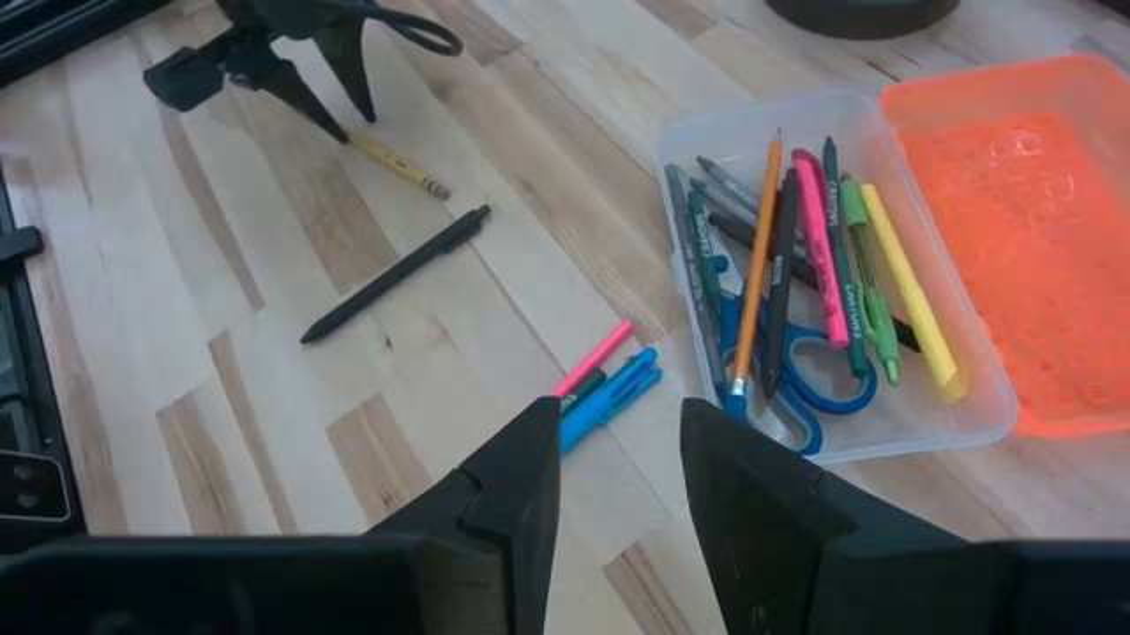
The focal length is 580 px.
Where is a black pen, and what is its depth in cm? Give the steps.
Location: (465, 228)
Endpoints: (303, 341), (489, 210)
Span in pixels = √((489 - 303)² + (341 - 210)²) = 228 px
Actual span ≈ 14.3 cm
Depth = focal length × actual span / span in pixels = 580 × 14.3 / 228 = 36.4 cm
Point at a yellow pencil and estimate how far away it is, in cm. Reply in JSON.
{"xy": [375, 150], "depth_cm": 41.5}
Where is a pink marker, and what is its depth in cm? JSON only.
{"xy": [806, 164], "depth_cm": 34.5}
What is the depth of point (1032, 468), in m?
0.276
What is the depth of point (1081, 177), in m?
0.333
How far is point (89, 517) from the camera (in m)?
0.328
